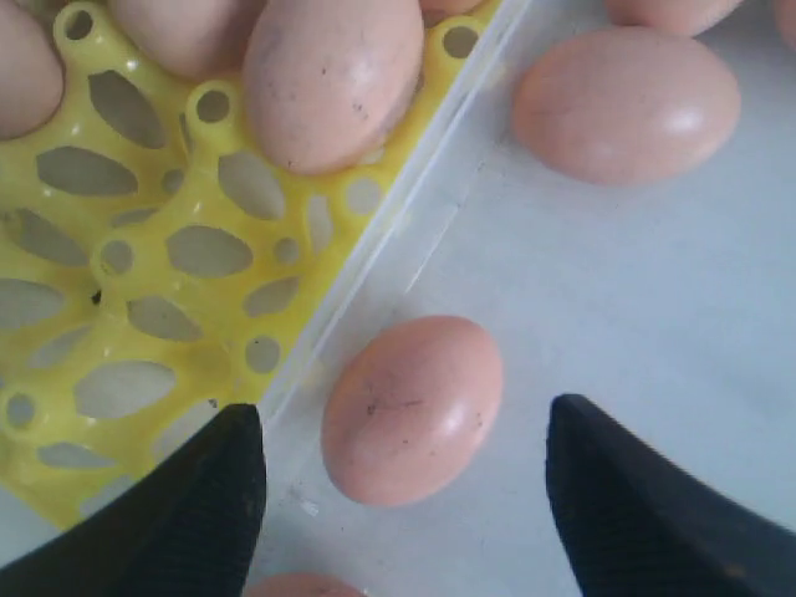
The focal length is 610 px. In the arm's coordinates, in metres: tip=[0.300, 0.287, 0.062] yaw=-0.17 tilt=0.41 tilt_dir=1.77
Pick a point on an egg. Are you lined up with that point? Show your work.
Egg: pixel (413, 408)
Where the gripper would land: (420, 411)
Offset right in the image: about -0.002 m
Offset up in the image: about 0.001 m
Image right, in the arm's axes = (cos(yaw), sin(yaw)) = (cos(-0.17), sin(-0.17)) = (0.986, -0.169)
Image up, in the arm's axes = (-sin(yaw), cos(yaw)) = (0.169, 0.986)
Move = offset right * image right + offset up * image up = -0.002 * (0.986, -0.169) + 0.001 * (0.169, 0.986) = (-0.002, 0.001) m
Goal = tip + move = (0.300, 0.287) + (-0.002, 0.001) = (0.298, 0.288) m
Distance to move = sqrt((-0.002)^2 + 0.001^2) = 0.002 m
Lined up (within 0.02 m)? 0.002 < 0.02, so yes
